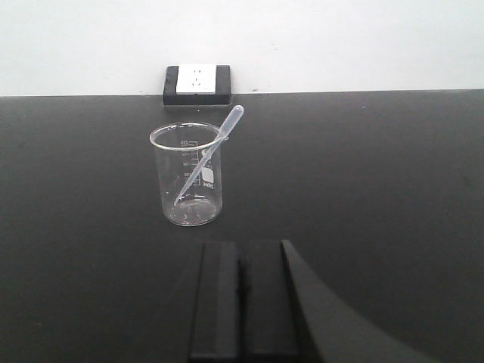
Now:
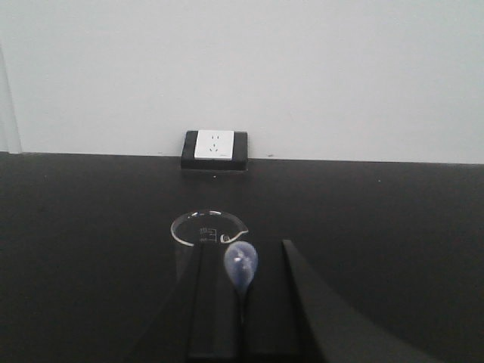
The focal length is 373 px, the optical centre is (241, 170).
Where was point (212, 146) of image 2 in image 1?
[195, 80]
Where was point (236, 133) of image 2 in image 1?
[218, 66]
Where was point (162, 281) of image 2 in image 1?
[148, 198]
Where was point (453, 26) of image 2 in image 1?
out of view
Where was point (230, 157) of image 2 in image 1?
[213, 91]
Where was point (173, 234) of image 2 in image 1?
[152, 141]
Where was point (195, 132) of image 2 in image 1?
[176, 67]
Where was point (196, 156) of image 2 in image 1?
[178, 91]
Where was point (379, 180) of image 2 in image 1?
[363, 107]
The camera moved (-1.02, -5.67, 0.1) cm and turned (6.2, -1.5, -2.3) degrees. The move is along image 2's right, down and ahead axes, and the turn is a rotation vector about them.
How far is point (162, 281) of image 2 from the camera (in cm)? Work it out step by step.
Same point in image 1: (148, 198)
Lens distortion: small
Without the rotation = (148, 198) rotated by (-6.2, 1.5, 2.3) degrees = (155, 235)
Parallax in y = 235 - 281 = -46 px
Pixels from centre = 235 - 170 = 65 px
Depth = (focal length * move down - pixels from centre * move ahead) / parallax = (373 * (-5.67) - 65 * 0.1) / (-46) = (-2114.91 - 6.5) / (-46) = -2121.41 / (-46) = 46.1 cm
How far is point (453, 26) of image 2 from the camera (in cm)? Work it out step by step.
Same point in image 1: out of view, so can't triangulate
Depth ≈ 77.6 cm
